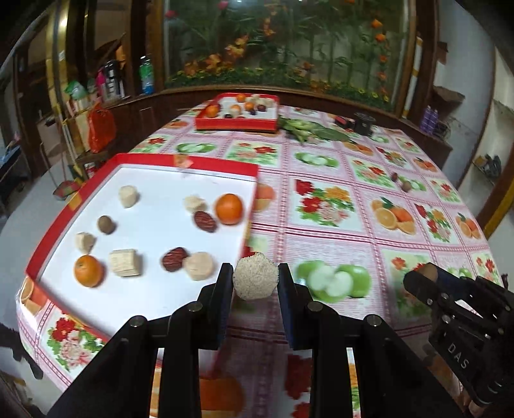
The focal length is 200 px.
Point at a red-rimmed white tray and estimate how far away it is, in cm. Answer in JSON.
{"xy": [193, 166], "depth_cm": 28.8}
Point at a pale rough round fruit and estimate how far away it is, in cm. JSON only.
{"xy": [255, 280], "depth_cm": 11.2}
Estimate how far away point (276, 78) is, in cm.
109.9
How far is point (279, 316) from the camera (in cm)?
15.7
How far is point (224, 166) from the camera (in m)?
0.282
